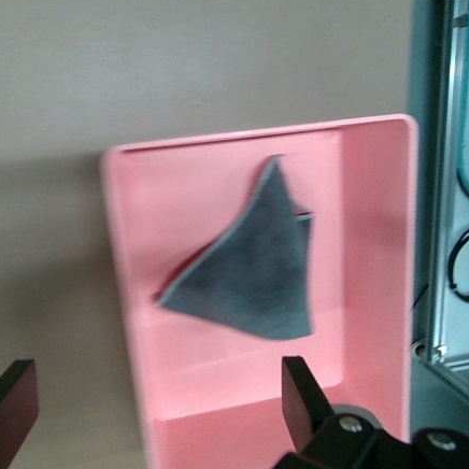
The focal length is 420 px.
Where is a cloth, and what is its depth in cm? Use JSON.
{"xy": [256, 276], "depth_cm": 42.3}
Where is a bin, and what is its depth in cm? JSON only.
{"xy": [369, 255], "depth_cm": 40.6}
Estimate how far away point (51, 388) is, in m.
0.430
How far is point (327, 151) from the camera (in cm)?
42.2
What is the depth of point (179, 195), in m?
0.404
